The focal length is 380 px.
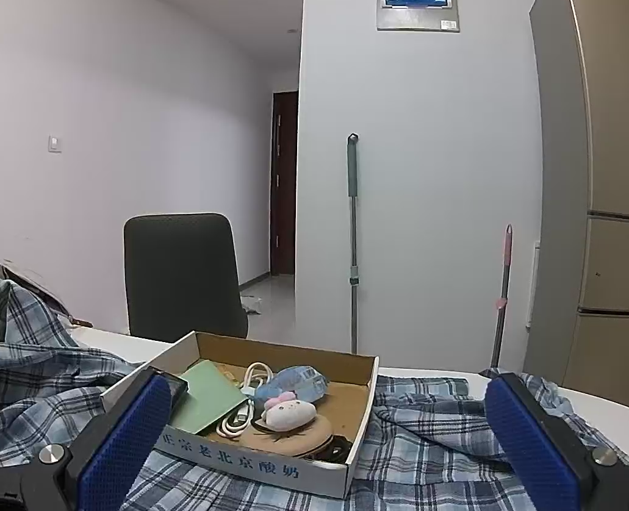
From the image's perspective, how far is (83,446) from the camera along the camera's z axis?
6.7cm

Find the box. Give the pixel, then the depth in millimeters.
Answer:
(265, 468), 256 millimeters

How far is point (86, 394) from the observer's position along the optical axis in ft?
1.076

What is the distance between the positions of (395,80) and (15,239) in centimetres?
184.3

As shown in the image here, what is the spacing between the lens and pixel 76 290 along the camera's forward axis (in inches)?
70.83

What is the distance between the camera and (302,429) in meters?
0.295

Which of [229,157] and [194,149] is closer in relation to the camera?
[194,149]

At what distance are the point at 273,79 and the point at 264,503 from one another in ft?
14.866

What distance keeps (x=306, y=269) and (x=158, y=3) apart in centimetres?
224.2

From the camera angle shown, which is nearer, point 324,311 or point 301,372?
point 301,372

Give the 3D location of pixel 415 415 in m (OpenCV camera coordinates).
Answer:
(0.101, 0.161, 0.344)

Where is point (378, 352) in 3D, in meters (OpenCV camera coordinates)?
(0.259, 0.391, 1.471)

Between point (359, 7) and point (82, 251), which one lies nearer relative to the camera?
point (359, 7)

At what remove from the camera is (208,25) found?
2.706 m

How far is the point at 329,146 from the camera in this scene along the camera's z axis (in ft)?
4.667

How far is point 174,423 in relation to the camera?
1.034 ft

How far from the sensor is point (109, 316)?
2061mm

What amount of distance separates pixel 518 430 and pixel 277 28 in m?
3.537
